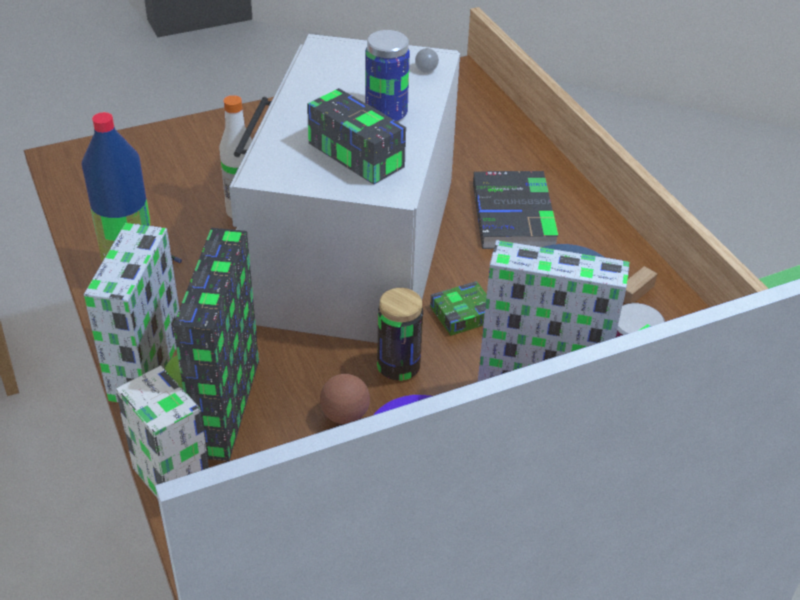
**If I drew a straight line from the bottle @ (113, 183) to the ball @ (344, 398), how long would it be?
[A] 1.0 metres
[B] 0.5 metres**
B

**I need to know which is nearer the camera, the bottle @ (113, 183) or the box @ (219, 338).
[A] the box
[B] the bottle**
A

**Camera-wise, the jar @ (387, 73) or pixel (794, 28), which is closer?
[A] the jar @ (387, 73)
[B] pixel (794, 28)**
A

**Which is at less depth: pixel (401, 243) or pixel (596, 159)?
[A] pixel (596, 159)
[B] pixel (401, 243)**
B

**What's the camera depth reading for the ball @ (344, 398)?
[A] 1.6 metres
[B] 0.4 metres
[C] 0.8 metres
[D] 0.2 metres**
A

**Compute the depth of pixel (282, 226) in camera coordinates.
[A] 3.3 metres
[B] 1.6 metres
[C] 2.3 metres
[D] 4.8 metres**
B

**If I'm looking through this camera, how far away is pixel (369, 169)?
[A] 4.7 metres
[B] 2.7 metres
[C] 8.1 metres
[D] 1.6 metres**
D

